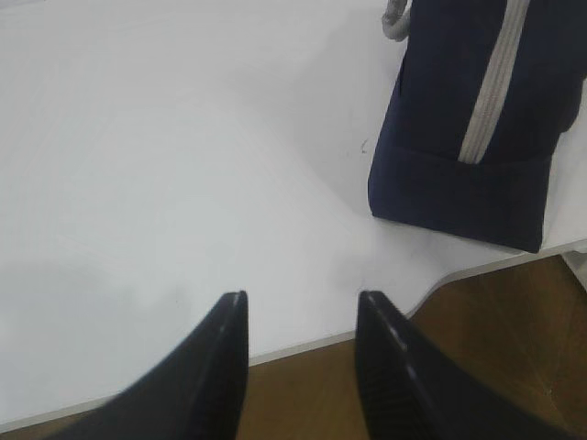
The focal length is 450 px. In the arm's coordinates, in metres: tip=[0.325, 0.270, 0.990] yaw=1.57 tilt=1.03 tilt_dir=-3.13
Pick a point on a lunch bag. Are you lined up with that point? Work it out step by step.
Lunch bag: at (468, 120)
Where the gripper would land, going straight down: below the image
Error right in the image: about 0.103 m
Error up in the image: about 0.166 m
Image right, in the arm's axes = (cos(yaw), sin(yaw)) = (cos(1.57), sin(1.57)) = (0.001, 1.000)
Image up, in the arm's axes = (-sin(yaw), cos(yaw)) = (-1.000, 0.001)
Move = error right * image right + error up * image up = 0.103 * (0.001, 1.000) + 0.166 * (-1.000, 0.001) = (-0.166, 0.103) m
New position = tip + move = (0.325, 0.270) + (-0.166, 0.103) = (0.159, 0.373) m
Length of the move = sqrt((-0.166)^2 + 0.103^2) = 0.195 m
Lined up (within 0.02 m)? 0.195 >= 0.02, so no
